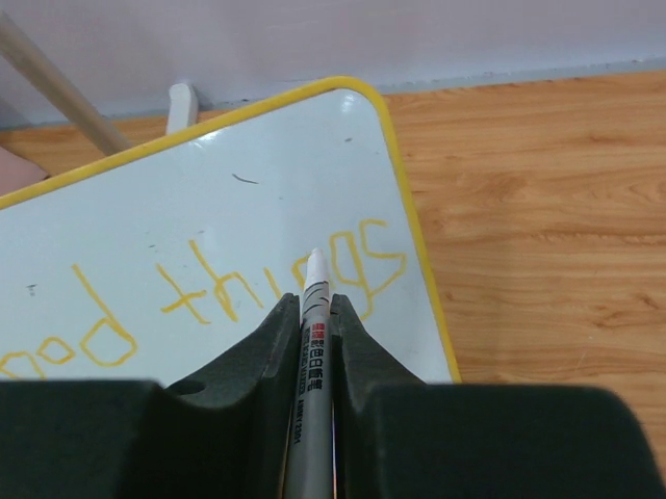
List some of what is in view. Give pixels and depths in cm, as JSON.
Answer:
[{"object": "grey marker", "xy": [310, 374], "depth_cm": 10.4}]

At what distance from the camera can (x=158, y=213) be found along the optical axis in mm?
229

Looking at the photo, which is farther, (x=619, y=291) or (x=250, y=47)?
(x=250, y=47)

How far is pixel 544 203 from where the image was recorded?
16.76 inches

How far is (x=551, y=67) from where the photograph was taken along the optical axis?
1.681ft

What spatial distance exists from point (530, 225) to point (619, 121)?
155 millimetres

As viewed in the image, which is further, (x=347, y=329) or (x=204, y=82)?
(x=204, y=82)

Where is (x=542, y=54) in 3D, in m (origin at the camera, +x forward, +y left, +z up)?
(0.502, -0.239, 0.222)

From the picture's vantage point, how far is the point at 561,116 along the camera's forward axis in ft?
1.529

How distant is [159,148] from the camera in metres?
0.218

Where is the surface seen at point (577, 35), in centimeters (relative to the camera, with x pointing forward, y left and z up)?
(47.9, -26.6, 23.3)

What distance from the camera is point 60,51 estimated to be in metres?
0.554

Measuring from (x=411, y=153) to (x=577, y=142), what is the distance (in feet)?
0.546

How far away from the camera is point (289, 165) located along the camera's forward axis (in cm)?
22.3

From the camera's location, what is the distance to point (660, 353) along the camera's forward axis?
1.137 ft

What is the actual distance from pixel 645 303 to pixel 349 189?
0.296m

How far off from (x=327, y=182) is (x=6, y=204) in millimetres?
163

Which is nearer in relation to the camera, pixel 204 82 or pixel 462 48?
pixel 462 48
